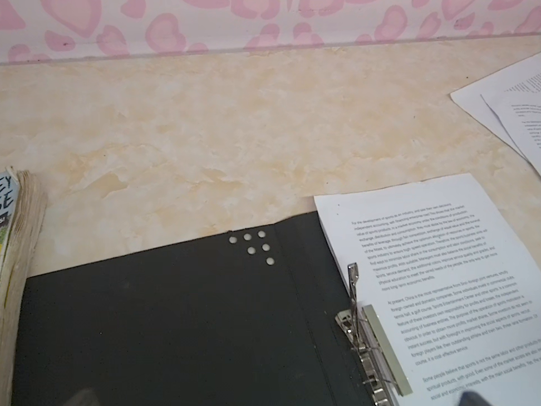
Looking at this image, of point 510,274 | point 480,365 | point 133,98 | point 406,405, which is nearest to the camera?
point 406,405

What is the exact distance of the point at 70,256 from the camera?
350 millimetres

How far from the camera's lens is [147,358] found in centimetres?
30.2

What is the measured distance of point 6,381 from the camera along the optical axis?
0.274m

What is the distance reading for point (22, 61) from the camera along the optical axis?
0.531 m

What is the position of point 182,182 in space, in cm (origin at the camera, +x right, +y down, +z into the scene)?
(-9.6, -2.1, 41.1)

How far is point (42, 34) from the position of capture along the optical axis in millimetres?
516

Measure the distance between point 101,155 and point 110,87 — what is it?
11.8 cm

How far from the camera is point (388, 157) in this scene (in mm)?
460

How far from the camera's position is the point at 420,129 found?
0.497 meters

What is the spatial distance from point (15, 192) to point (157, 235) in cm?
12.7

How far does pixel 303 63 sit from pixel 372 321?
0.382 m

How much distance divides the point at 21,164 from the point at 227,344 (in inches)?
11.51

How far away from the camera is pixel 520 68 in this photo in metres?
0.606

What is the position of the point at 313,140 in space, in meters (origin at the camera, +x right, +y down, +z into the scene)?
(0.054, -0.073, 0.468)

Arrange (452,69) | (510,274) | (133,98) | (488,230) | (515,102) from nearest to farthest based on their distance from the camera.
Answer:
(510,274)
(488,230)
(133,98)
(515,102)
(452,69)

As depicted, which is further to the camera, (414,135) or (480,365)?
(414,135)

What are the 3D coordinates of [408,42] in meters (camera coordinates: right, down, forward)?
(0.246, -0.269, 0.662)

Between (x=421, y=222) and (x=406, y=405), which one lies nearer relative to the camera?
(x=406, y=405)

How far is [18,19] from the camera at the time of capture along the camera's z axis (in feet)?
1.626

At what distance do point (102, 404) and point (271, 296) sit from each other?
152 millimetres

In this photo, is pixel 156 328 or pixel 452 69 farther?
pixel 452 69

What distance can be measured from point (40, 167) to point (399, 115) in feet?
1.458
